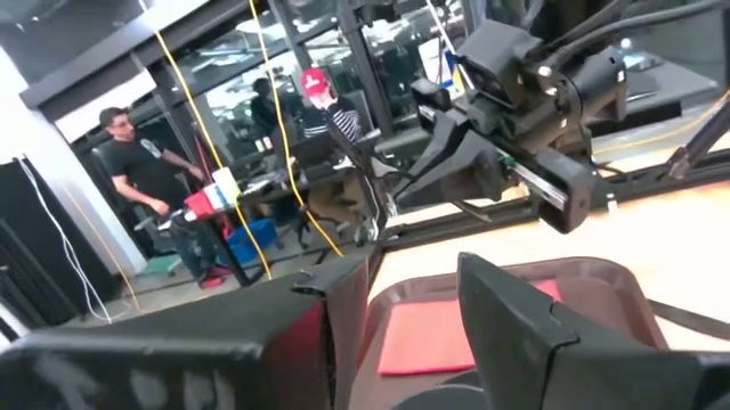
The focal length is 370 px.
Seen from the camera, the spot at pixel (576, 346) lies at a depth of 6 centimetres.
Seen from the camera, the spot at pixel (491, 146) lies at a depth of 26 centimetres.
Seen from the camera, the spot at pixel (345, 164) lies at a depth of 191 centimetres.
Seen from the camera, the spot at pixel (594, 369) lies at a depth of 5 centimetres.
